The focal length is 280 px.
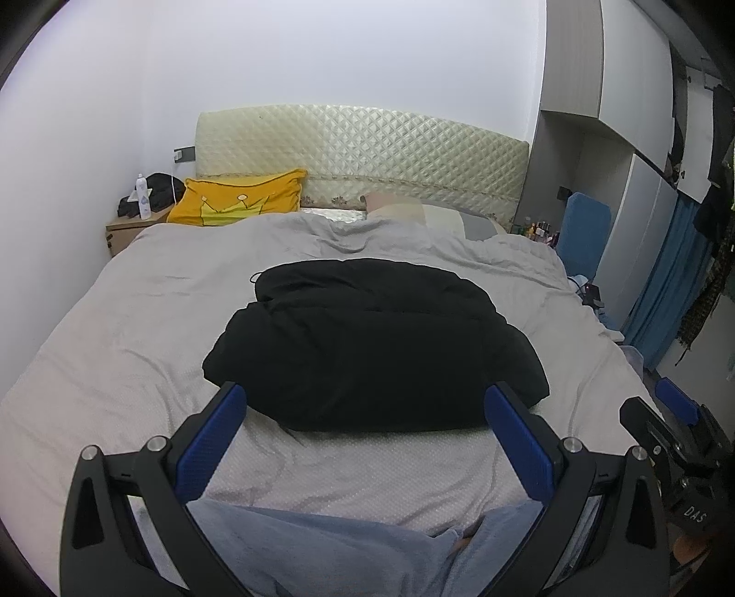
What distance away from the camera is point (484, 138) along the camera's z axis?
1109 millimetres

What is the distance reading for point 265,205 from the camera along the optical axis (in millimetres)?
1030

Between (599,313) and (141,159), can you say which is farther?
(141,159)

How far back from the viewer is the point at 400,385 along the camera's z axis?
36.2cm

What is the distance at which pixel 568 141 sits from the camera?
1068 millimetres

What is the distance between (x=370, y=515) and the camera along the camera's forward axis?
0.290 m

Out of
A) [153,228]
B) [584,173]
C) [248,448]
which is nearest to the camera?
[248,448]

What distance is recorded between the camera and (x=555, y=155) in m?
1.138

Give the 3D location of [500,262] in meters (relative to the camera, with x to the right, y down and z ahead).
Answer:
(0.468, -0.137, 0.885)

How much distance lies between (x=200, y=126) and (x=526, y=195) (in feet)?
5.686

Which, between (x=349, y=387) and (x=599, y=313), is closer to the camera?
(x=349, y=387)

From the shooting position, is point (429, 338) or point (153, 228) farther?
point (153, 228)

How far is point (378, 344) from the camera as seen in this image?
1.212 ft

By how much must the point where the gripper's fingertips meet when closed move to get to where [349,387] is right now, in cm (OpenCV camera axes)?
(-1.8, 7.4, 22.0)

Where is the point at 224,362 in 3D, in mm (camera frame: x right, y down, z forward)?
(-181, 77, 330)

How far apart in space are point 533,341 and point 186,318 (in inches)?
32.10

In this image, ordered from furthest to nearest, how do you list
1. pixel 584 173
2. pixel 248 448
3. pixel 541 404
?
pixel 584 173, pixel 541 404, pixel 248 448

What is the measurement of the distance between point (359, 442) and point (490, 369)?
22.9cm

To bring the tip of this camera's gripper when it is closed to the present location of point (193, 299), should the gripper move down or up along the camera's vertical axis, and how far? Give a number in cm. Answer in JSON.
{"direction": "up", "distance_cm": 4.4}

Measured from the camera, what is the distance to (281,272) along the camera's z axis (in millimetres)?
494

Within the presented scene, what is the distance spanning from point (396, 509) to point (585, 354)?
2.039 feet

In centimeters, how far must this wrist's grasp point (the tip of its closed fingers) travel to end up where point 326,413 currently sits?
24.2

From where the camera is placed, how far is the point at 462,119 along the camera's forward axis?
1126mm

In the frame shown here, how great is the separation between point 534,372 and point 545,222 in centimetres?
138.2

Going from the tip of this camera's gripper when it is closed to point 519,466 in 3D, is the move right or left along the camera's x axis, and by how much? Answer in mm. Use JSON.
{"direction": "right", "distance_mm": 53}

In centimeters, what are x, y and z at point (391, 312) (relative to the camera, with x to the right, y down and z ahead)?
(3.8, 1.4, 39.7)

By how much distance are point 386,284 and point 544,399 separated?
388 mm
